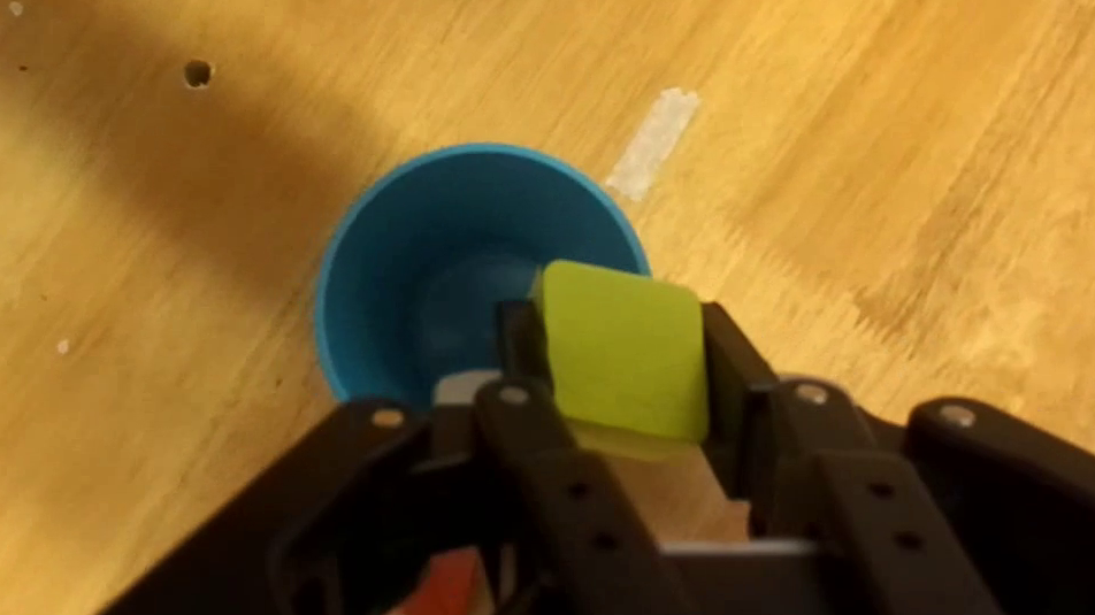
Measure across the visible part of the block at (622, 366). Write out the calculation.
Physical size ≈ 3.5 cm
Opposite edges: (615, 271), (630, 455)
Size in the image = √((630 − 615)² + (455 − 271)²) = 185 px
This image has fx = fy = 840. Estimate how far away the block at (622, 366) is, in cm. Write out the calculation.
Depth = focal length × physical size / size in the image = 840 × 3.5 / 185 = 15.9 cm
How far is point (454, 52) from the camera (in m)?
0.289
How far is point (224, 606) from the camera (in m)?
0.085
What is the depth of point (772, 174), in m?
0.275
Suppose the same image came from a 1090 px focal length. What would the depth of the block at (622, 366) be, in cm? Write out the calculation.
Depth = focal length × physical size / size in the image = 1090 × 3.5 / 185 = 20.6 cm
